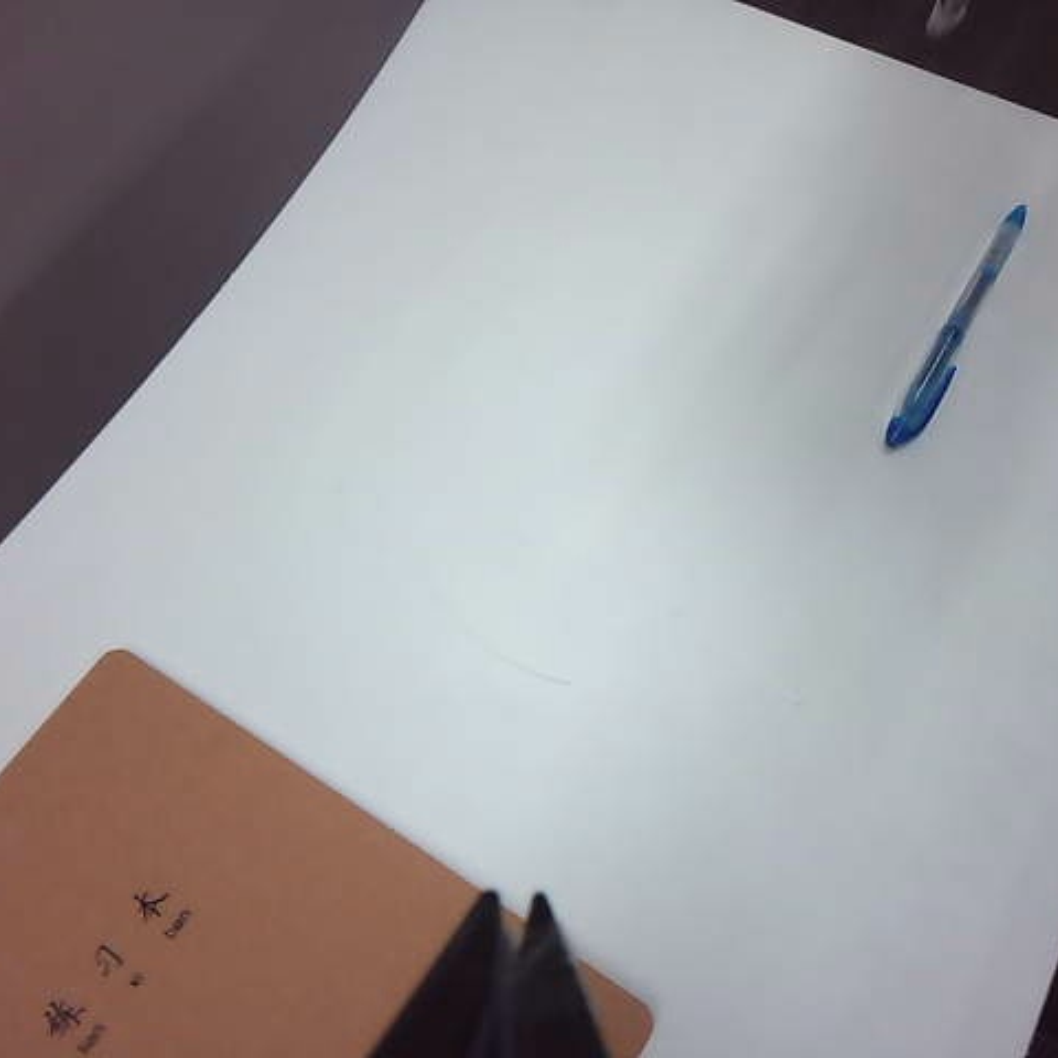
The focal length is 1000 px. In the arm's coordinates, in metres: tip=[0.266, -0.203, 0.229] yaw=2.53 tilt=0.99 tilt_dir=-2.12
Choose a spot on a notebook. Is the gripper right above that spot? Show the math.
Notebook: at (217, 871)
Going straight down, the gripper lands at: (653, 1022)
Offset right in the picture ~ -0.158 m
Offset up in the picture ~ 0.047 m
Picture right, in the arm's axes = (cos(yaw), sin(yaw)) = (cos(2.53), sin(2.53)) = (-0.819, 0.574)
Picture up, in the arm's axes = (-sin(yaw), cos(yaw)) = (-0.574, -0.819)
Move = offset right * picture right + offset up * picture up = -0.158 * (-0.819, 0.574) + 0.047 * (-0.574, -0.819) = (0.102, -0.129) m
Target = tip + move = (0.266, -0.203) + (0.102, -0.129) = (0.368, -0.332) m
Distance to move = sqrt(0.102**2 + (-0.129)**2) = 0.164 m
Lined up (within 0.02 m)? 0.164 >= 0.02, so no
